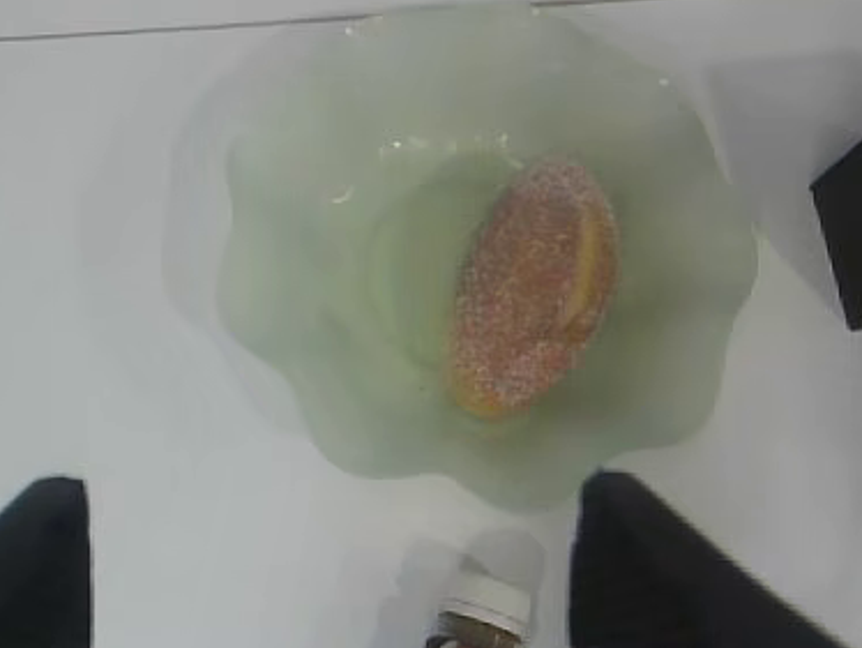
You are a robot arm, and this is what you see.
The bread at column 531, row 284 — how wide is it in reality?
2.3 inches.
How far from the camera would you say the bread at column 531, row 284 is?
17.6 inches.
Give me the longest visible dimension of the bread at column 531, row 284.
4.6 inches.
